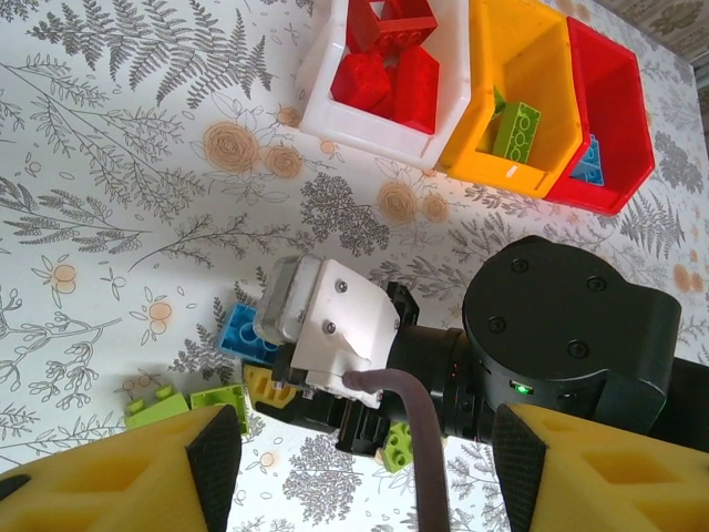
Prompt: Trading the positions of the blue brick near column 239, row 343 and the green brick near column 521, row 119, which of them, the green brick near column 521, row 119 or the blue brick near column 239, row 343, moves to the left? Answer in JSON.
Response: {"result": "the green brick"}

Prompt: If the image were flipped only top to bottom, which side of the blue brick near column 239, row 343 would the green brick near column 521, row 119 be on, right or left? Answer in JSON.
Response: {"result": "right"}

Prompt: Which would a lidar pulse from the camera bounce back from sooner: the green brick near column 521, row 119 or the blue brick near column 239, row 343? Answer in JSON.
Response: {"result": "the blue brick"}

